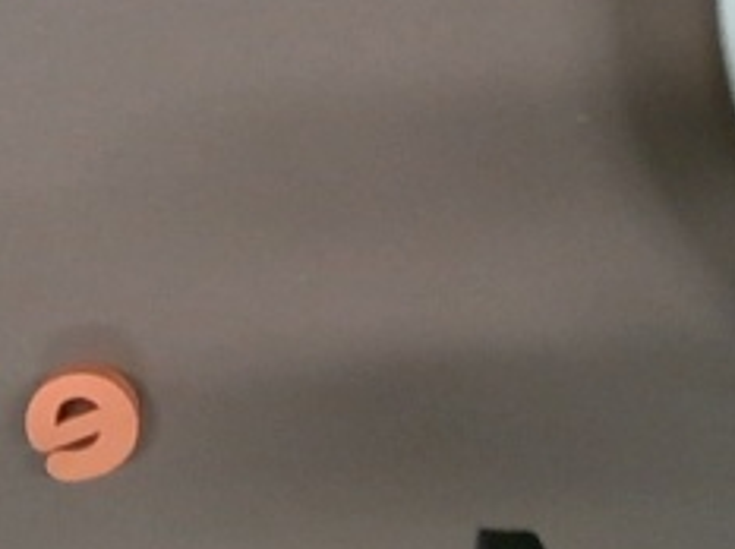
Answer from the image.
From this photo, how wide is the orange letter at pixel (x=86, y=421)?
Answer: 25 millimeters
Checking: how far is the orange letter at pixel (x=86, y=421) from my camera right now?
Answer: 280 millimeters
